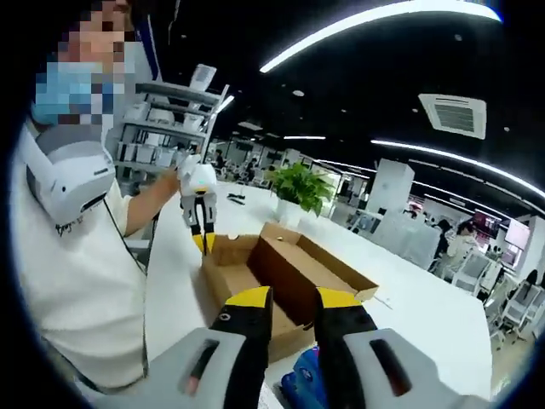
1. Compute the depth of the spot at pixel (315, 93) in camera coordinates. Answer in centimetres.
The estimated depth of the spot at pixel (315, 93) from the camera is 284.3 centimetres.
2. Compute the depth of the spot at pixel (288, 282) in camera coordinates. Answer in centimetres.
The estimated depth of the spot at pixel (288, 282) from the camera is 36.2 centimetres.
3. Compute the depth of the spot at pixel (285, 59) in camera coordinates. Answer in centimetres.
The estimated depth of the spot at pixel (285, 59) from the camera is 183.6 centimetres.
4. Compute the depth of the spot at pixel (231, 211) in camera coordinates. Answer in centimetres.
The estimated depth of the spot at pixel (231, 211) from the camera is 91.2 centimetres.
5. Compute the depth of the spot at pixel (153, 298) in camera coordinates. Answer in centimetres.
The estimated depth of the spot at pixel (153, 298) from the camera is 23.1 centimetres.
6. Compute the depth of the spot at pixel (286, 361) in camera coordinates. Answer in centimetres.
The estimated depth of the spot at pixel (286, 361) from the camera is 20.7 centimetres.
